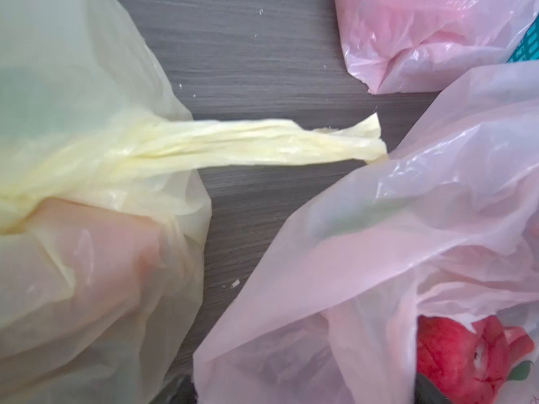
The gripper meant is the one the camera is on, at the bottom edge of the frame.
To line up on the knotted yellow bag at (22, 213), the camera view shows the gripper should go up.
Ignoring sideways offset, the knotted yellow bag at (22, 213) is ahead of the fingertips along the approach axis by 0.8in.
